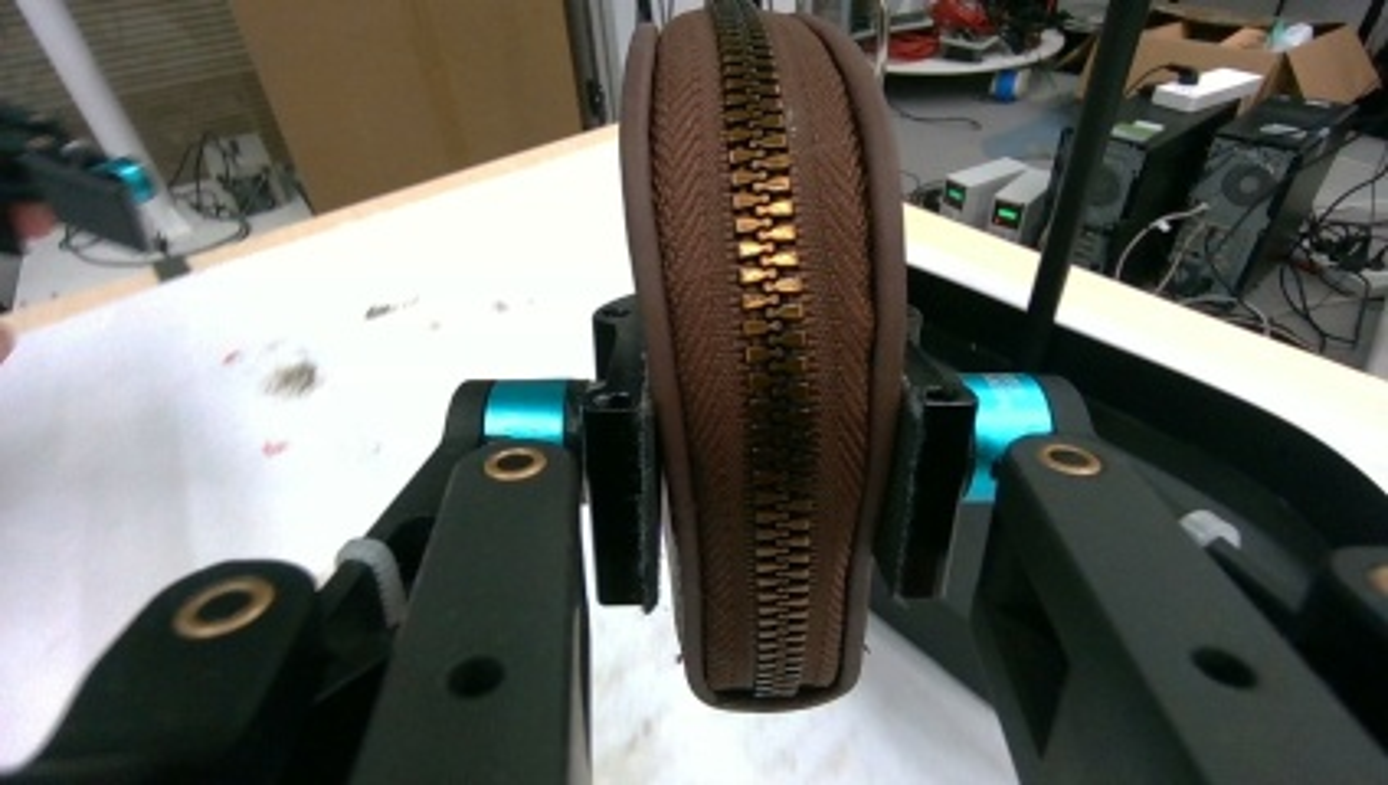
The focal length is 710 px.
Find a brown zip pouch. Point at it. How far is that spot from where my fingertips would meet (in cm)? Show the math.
Where the fingertips would meet: at (748, 446), depth ≈ 11.2 cm
Brown zip pouch: at (757, 145), depth ≈ 8.1 cm
Ahead = object depth − fingertip depth = 8.1 − 11.2 = -3.1 cm
Right of the fingertips ≈ -0.1 cm
Down from the fingertips ≈ -3.7 cm
Distance = √(ahead² + right² + down²) = √((-3.1)² + (-0.1)² + (-3.7)²) = 4.8 cm
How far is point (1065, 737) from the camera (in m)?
0.062
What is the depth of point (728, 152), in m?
0.081
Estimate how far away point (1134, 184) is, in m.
1.278
